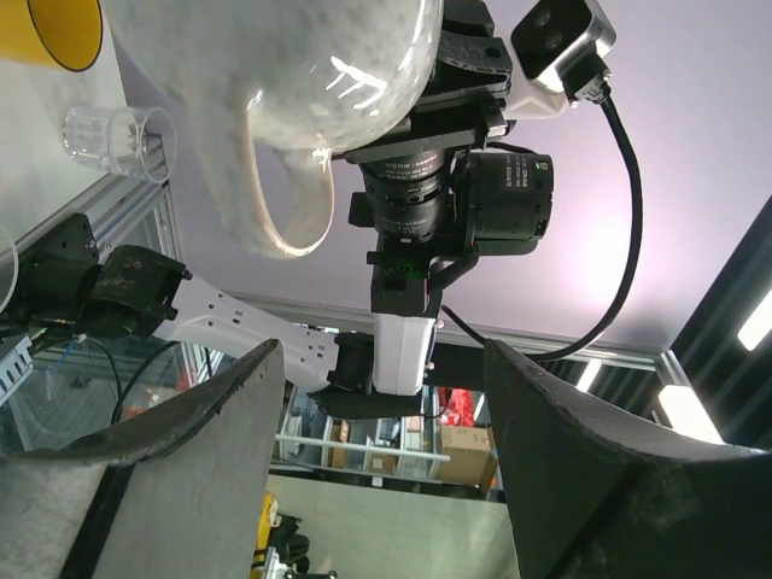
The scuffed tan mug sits 8.0 centimeters from the gripper's fingertips.
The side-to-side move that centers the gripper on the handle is 3.9 centimeters to the left.
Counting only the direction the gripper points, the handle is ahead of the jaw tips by 2.3 centimeters.
